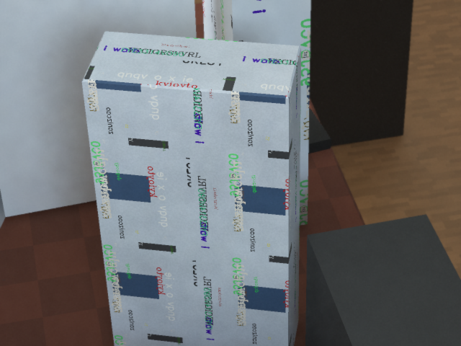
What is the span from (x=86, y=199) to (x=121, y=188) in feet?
0.526

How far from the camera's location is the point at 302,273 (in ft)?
2.196

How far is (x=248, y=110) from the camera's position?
1.695 feet

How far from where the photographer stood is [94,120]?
0.534 m

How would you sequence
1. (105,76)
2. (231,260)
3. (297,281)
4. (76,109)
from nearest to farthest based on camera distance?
(105,76) → (231,260) → (297,281) → (76,109)

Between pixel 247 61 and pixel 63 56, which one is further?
pixel 63 56

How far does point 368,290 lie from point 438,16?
6.882 feet

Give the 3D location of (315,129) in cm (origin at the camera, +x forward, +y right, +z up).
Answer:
(75.2, 5.0, 2.6)

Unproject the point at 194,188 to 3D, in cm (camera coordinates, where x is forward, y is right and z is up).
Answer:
(54.8, -1.5, -0.7)

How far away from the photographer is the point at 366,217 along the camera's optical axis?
211.3 centimetres

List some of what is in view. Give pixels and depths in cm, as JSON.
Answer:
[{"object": "box", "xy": [197, 188], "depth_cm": 54.8}]

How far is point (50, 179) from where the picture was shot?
697 millimetres

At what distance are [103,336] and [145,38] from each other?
0.170 meters

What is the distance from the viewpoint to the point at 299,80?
54.2 cm

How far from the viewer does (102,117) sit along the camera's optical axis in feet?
1.746

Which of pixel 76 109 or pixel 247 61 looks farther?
pixel 76 109

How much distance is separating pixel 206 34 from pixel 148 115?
190mm

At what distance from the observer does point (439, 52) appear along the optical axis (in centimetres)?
247.6
